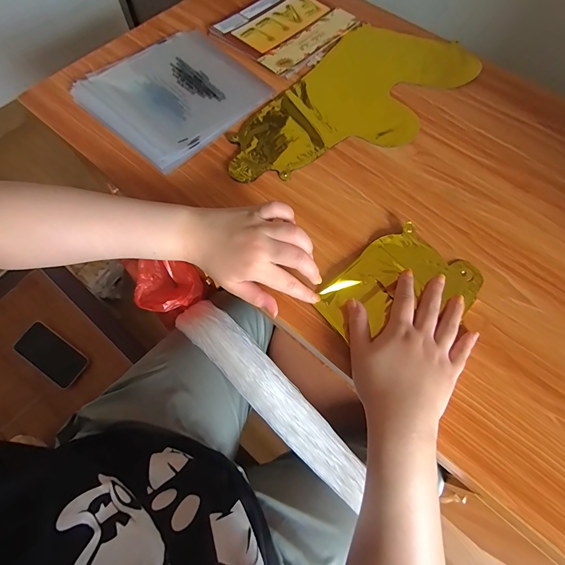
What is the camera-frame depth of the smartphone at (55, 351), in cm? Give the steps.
Opposite edges: (24, 332), (79, 377)
True span parallel to the image plane ≈ 14.2 cm
Span in the image = √((79 - 24)² + (377 - 332)²) = 71 px
Focal length ≈ 320 px
Depth = focal length · true span / span in the image = 320 · 14.2 / 71 = 64.0 cm
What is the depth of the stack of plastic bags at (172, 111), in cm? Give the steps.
Opposite edges: (71, 88), (273, 93)
True span parallel to the image plane ≈ 29.6 cm
Span in the image = √((273 - 71)² + (93 - 88)²) = 202 px
Depth = focal length · true span / span in the image = 320 · 29.6 / 202 = 46.9 cm
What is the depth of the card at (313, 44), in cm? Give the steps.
Opposite edges: (270, 70), (354, 16)
True span parallel to the image plane ≈ 16.2 cm
Span in the image = √((354 - 270)² + (70 - 16)²) = 100 px
Depth = focal length · true span / span in the image = 320 · 16.2 / 100 = 51.8 cm
